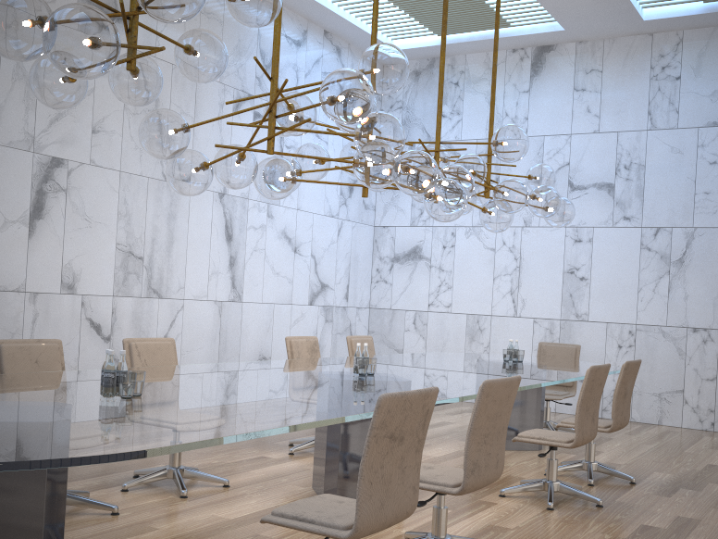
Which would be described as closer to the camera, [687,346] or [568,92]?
[687,346]

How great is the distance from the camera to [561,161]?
11.1 meters

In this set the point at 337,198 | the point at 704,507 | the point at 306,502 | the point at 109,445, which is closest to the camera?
the point at 109,445

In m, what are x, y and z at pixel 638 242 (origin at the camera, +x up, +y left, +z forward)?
(0.35, -3.60, 10.47)

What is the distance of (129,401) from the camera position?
3.66 meters

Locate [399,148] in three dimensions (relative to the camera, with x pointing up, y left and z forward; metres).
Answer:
(0.65, -0.22, 4.47)

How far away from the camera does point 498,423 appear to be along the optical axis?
4.16m

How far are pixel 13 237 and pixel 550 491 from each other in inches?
198

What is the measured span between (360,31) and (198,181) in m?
6.97

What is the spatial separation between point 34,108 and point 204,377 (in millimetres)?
3868

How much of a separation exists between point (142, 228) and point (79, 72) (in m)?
5.56

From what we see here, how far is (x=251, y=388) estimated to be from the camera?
442cm

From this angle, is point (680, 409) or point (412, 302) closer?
point (680, 409)

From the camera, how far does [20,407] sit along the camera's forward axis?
10.8 feet

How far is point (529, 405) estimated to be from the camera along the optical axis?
7.80m

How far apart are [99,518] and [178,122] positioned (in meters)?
2.31

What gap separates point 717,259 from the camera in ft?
32.7

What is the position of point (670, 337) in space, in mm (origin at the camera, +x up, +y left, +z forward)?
(-855, -3918, 10184)

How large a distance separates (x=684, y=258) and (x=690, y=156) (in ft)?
4.19

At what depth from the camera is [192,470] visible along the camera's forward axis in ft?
18.5

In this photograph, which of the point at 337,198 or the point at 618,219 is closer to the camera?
the point at 618,219

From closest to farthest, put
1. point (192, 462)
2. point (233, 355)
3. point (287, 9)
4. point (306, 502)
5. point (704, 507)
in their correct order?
point (306, 502)
point (704, 507)
point (192, 462)
point (233, 355)
point (287, 9)

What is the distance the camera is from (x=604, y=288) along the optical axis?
10.7 m
